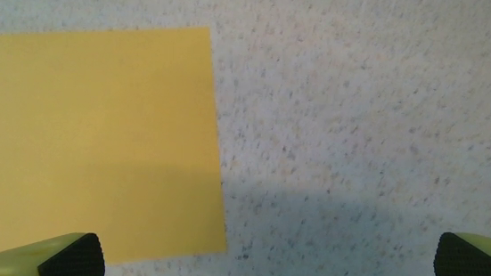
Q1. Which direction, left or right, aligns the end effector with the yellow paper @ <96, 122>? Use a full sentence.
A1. Compared with the jaws, the yellow paper @ <96, 122> is off to the left.

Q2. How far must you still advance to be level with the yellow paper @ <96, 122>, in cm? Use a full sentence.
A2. Ignoring sideways offset, the yellow paper @ <96, 122> is ahead of the fingertips along the tool axis by 13.8 cm.

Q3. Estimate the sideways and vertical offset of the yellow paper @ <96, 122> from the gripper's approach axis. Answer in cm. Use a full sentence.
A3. The sideways and vertical offset from the gripper's axis to the yellow paper @ <96, 122> is 11.3 cm left and 3.1 cm down.

